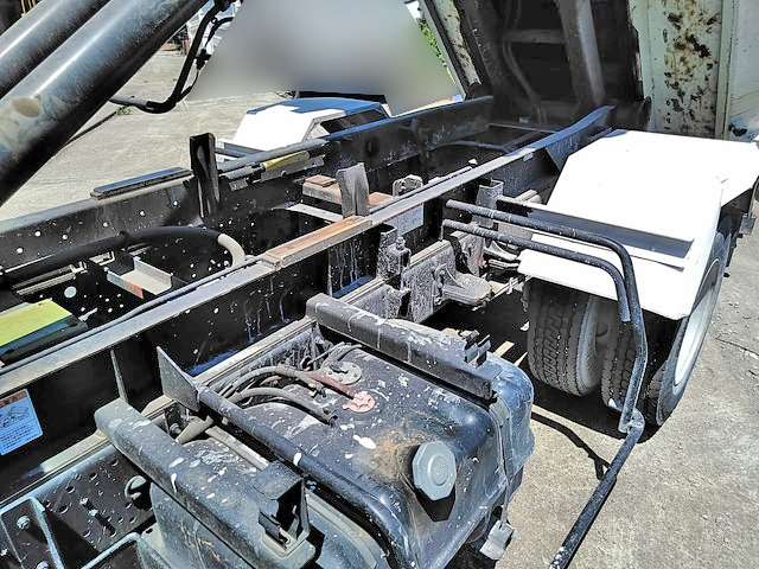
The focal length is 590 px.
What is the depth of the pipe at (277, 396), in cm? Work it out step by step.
Endpoints: (232, 394), (334, 417)
Physical size: about 18.7 cm
Apparent size = sqrt((334 - 232)^2 + (417 - 394)^2) = 105 px
Distance = focal length * physical size / apparent size = 590 * 18.7 / 105 = 105.1 cm
